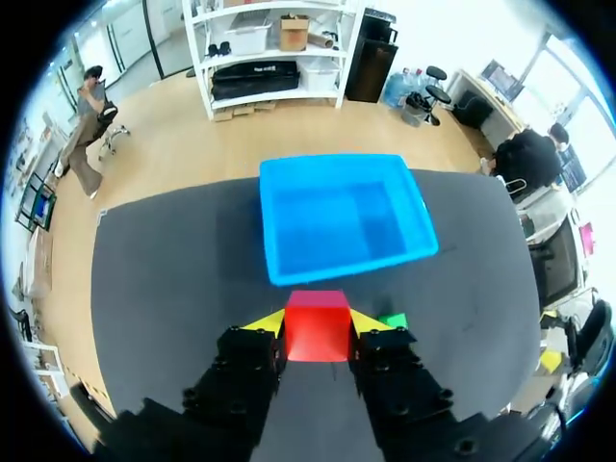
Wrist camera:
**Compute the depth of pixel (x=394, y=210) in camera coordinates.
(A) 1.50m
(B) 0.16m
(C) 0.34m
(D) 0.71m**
C

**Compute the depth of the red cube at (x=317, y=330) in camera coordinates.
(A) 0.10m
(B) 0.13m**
A

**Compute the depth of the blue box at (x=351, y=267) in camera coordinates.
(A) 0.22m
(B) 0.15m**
A

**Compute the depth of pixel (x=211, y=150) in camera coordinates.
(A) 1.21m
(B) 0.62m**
A

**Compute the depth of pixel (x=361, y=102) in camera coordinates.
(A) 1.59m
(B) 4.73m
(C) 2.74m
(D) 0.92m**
A

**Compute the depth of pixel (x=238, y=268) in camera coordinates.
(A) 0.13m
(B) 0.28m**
B

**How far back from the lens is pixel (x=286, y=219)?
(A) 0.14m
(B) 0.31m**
B

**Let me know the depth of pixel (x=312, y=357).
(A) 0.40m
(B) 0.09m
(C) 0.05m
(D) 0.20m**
B

